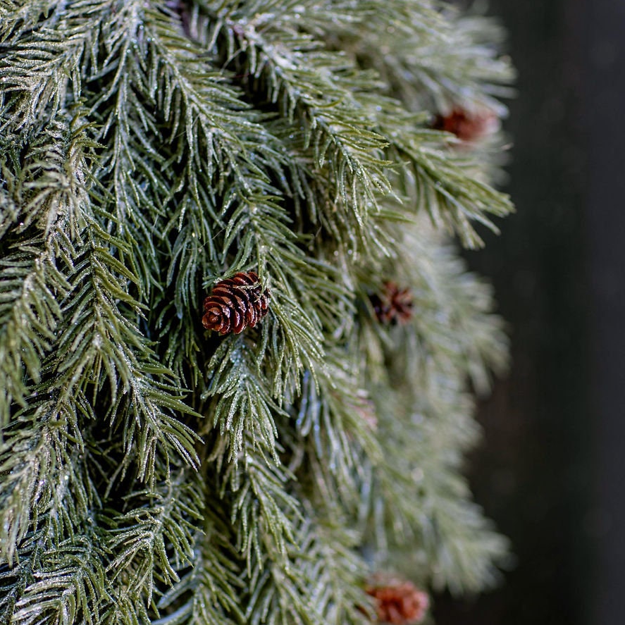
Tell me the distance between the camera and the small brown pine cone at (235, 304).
30.6 cm
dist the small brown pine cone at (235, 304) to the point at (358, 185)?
5.4 cm
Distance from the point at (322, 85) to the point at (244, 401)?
11.0 cm
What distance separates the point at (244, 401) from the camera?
31.0 cm
